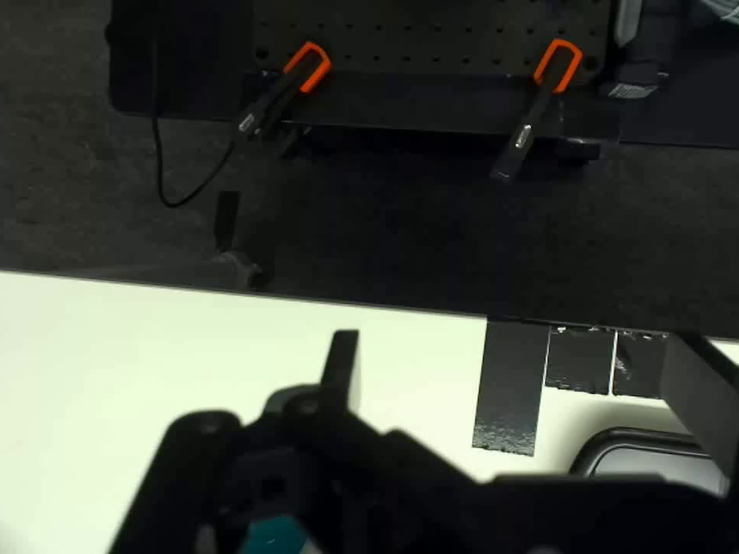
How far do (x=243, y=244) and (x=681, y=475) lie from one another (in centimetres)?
114.7

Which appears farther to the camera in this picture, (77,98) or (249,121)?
(77,98)

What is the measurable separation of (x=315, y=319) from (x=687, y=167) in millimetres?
1041

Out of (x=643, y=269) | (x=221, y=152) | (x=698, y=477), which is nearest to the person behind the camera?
(x=698, y=477)

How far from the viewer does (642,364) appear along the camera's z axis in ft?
1.404

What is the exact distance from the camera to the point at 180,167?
4.666 feet

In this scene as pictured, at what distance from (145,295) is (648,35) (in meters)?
0.457

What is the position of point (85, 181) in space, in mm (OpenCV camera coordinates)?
(-720, -244, 1482)

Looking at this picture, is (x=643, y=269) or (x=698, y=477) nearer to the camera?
(x=698, y=477)

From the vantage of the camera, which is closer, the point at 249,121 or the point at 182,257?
the point at 249,121

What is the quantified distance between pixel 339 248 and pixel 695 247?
31.01 inches

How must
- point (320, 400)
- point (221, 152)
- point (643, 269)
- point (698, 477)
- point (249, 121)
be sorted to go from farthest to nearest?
point (221, 152) → point (643, 269) → point (249, 121) → point (698, 477) → point (320, 400)

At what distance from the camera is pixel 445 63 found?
47.4 centimetres

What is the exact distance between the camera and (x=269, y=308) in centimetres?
48.4

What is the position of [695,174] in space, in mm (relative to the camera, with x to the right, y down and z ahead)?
(696, -220, 1171)

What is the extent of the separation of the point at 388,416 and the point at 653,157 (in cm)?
100.3

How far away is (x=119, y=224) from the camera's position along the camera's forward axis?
147.3 cm

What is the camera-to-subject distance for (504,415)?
453 mm

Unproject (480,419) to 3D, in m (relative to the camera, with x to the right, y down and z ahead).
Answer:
(0.091, 0.117, 0.457)

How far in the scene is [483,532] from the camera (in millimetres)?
72

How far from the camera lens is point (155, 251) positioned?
57.43 inches

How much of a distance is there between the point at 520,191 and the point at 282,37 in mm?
854

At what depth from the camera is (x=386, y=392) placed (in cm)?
47.1
